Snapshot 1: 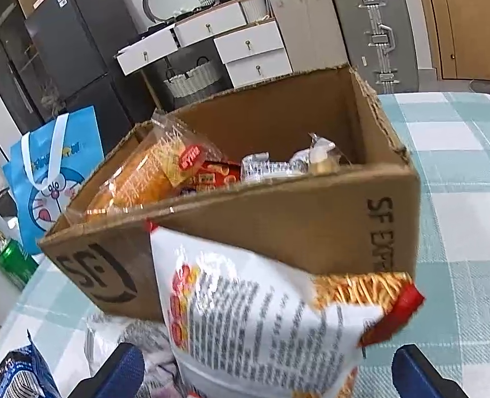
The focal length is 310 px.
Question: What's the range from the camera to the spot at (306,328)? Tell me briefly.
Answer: About 9.9 centimetres.

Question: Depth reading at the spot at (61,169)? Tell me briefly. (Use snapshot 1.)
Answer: It's about 61.8 centimetres away.

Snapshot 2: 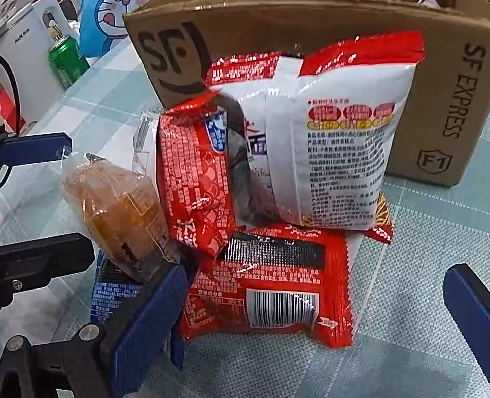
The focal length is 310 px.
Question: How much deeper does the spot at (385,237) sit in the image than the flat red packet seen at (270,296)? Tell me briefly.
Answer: 3.0 centimetres farther.

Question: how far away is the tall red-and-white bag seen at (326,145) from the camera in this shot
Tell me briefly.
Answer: I'd say 12.5 centimetres.

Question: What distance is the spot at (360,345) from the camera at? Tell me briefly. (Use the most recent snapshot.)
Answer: It's roughly 14.5 centimetres from the lens.

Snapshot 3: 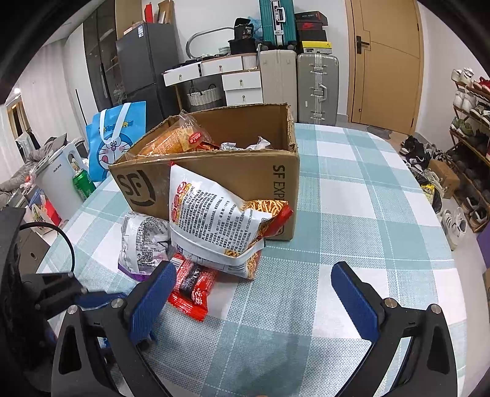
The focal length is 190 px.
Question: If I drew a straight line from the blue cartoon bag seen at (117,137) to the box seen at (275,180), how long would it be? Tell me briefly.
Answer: ~69.5 centimetres

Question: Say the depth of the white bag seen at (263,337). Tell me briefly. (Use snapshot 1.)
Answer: Looks like 10.3 centimetres.

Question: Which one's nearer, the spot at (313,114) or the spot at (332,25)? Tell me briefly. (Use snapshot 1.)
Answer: The spot at (313,114) is closer to the camera.

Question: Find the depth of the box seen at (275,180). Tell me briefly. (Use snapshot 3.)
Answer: Maybe 16.6 centimetres.

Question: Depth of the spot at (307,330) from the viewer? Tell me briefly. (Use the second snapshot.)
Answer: The spot at (307,330) sits about 15.3 centimetres away.

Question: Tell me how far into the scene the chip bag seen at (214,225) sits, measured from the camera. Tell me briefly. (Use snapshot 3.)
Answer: 14.7 centimetres or so.

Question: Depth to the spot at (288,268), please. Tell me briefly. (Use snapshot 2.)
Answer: Its depth is about 14.8 centimetres.

